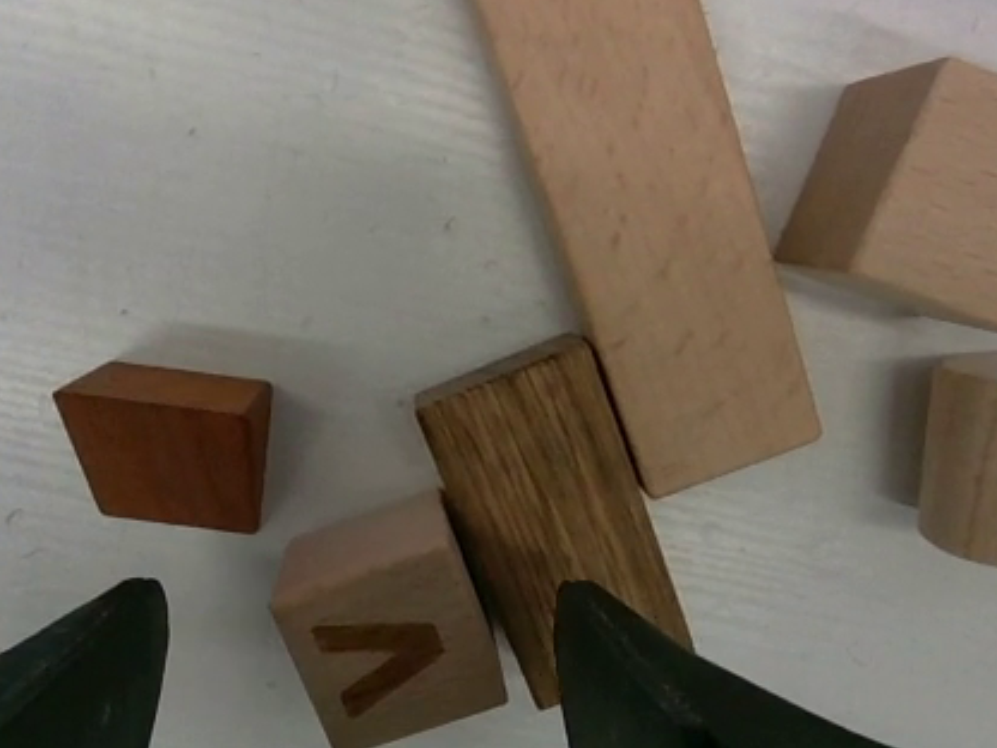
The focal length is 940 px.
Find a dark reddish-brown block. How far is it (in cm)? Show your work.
Position in the image: (171, 442)
Edge pixels: (68, 433), (265, 457)
Apparent span = √((265 − 68)² + (457 − 433)²) = 198 px
Real span ≈ 3.1 cm
Distance from the camera = focal length × real span / apparent span = 940 × 3.1 / 198 = 14.7 cm
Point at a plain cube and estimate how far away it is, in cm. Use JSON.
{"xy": [957, 185], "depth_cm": 12.5}
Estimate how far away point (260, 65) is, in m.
0.149
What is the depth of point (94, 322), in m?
0.161
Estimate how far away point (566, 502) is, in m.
0.155
